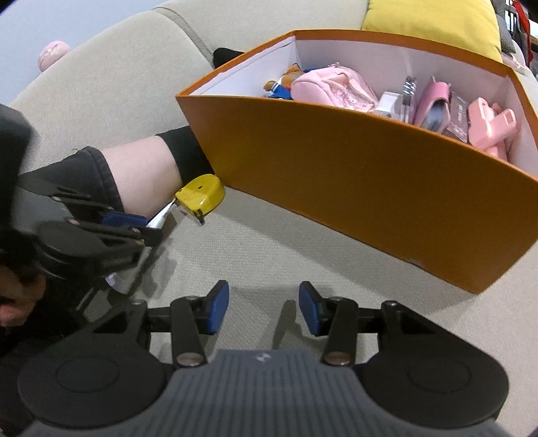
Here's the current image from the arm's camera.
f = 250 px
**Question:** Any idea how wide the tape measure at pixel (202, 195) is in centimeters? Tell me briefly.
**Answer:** Roughly 5.2 centimetres.

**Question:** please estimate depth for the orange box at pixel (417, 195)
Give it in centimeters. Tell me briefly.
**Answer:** It's 12.5 centimetres away.

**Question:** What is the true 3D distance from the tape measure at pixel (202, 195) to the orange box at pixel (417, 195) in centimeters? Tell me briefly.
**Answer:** About 21.4 centimetres apart.

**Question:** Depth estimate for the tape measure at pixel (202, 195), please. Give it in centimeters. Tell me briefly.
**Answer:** 27.1 centimetres or so.

